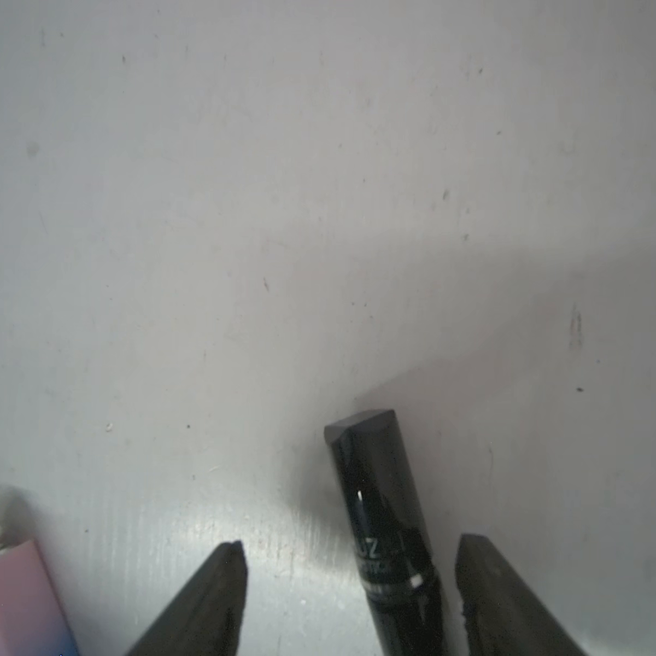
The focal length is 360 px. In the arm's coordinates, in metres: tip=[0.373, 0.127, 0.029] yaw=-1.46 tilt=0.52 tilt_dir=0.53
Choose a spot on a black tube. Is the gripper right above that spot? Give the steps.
Black tube: at (372, 484)
Spot straight below the gripper: (346, 518)
Gap right in the picture ≈ 0.011 m
Gap up in the picture ≈ 0.019 m
Picture right, in the arm's axes = (cos(yaw), sin(yaw)) = (cos(-1.46), sin(-1.46)) = (0.111, -0.994)
Picture up, in the arm's axes = (-sin(yaw), cos(yaw)) = (0.994, 0.111)
Move = gap right × picture right + gap up × picture up = 0.011 × (0.111, -0.994) + 0.019 × (0.994, 0.111) = (0.020, -0.009) m
Goal = tip + move = (0.373, 0.127) + (0.020, -0.009) = (0.393, 0.118) m
Distance to move = √(0.020² + (-0.009)²) = 0.022 m
Lined up (within 0.02 m)? 0.022 ≥ 0.02, so no
